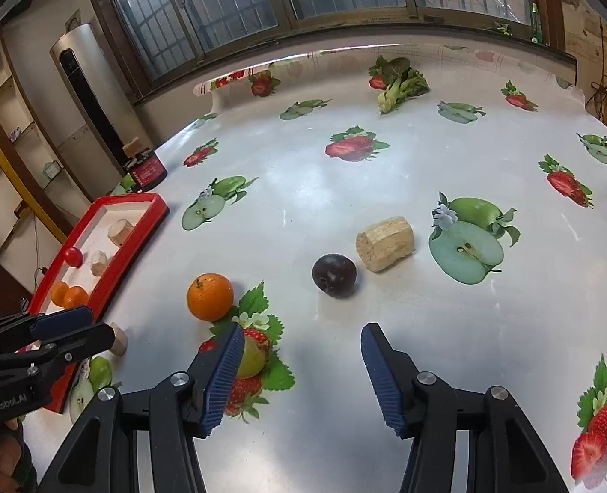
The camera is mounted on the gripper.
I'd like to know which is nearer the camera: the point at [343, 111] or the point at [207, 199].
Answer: The point at [207, 199]
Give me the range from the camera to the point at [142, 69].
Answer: 144cm
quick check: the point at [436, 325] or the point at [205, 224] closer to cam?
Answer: The point at [436, 325]
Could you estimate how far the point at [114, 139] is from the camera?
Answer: 141cm
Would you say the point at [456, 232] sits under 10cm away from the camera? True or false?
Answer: False
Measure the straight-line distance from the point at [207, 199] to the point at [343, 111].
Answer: 25cm
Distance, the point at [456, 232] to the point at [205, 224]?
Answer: 24cm
